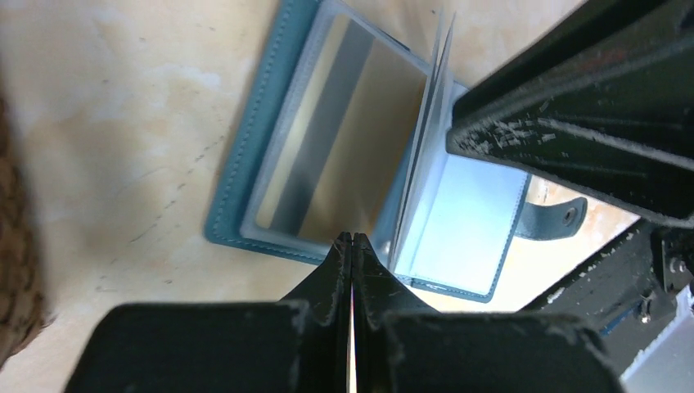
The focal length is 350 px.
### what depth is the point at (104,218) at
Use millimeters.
117 millimeters.

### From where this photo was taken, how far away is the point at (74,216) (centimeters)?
11.4 centimeters.

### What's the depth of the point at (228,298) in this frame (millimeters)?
141 millimeters.

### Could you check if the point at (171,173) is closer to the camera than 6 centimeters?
No.

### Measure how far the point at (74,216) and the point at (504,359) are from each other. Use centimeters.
13.3 centimeters.

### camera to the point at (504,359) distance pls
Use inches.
1.2 inches.

